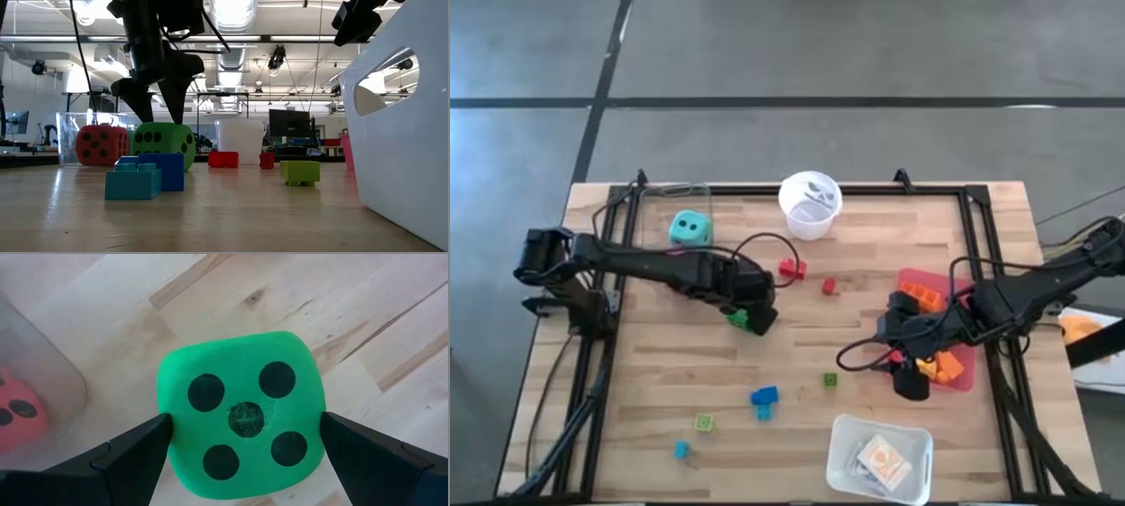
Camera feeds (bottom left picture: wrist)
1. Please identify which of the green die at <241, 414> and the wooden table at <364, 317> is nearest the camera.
the green die
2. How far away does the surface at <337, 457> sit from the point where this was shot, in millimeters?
93 millimeters
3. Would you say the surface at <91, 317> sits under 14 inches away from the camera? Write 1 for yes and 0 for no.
1
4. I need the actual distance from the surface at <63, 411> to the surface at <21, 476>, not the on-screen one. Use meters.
0.155 meters
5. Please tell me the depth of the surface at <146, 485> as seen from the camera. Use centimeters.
8.2 centimeters
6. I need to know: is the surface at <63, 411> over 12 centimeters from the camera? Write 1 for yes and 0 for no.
1
